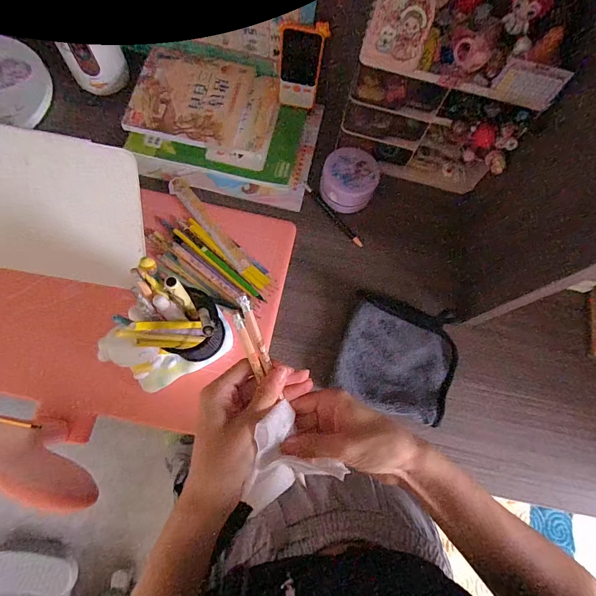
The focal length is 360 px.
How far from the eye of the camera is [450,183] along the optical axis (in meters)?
0.588

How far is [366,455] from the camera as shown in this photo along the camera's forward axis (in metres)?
0.272

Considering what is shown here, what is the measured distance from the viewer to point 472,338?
1.677 ft

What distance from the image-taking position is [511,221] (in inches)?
18.52

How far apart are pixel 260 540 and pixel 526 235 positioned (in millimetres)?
458

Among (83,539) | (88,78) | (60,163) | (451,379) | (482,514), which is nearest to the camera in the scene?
(482,514)

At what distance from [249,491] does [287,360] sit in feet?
0.767

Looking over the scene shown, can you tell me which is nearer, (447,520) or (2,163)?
(447,520)

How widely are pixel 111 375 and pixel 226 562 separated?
0.319 meters

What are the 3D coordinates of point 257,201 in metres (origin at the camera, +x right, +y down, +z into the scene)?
(-0.063, -0.150, 0.564)

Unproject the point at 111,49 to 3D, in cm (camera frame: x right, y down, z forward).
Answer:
(-29.2, -38.8, 56.7)

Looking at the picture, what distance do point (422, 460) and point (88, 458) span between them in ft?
3.821

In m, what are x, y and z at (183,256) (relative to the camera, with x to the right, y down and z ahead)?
(-0.162, -0.058, 0.511)

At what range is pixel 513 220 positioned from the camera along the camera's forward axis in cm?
46.8

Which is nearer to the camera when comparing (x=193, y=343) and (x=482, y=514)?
(x=482, y=514)

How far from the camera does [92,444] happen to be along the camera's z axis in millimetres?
1121

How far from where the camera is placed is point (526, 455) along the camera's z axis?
489 millimetres

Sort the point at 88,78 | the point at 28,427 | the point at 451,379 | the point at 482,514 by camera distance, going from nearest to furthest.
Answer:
1. the point at 482,514
2. the point at 28,427
3. the point at 451,379
4. the point at 88,78

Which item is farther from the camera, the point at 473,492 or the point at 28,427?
the point at 28,427

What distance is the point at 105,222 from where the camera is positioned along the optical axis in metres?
0.451

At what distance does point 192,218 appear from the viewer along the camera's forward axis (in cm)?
53.9

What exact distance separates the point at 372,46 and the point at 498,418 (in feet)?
1.637

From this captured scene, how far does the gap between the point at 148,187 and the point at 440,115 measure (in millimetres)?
425
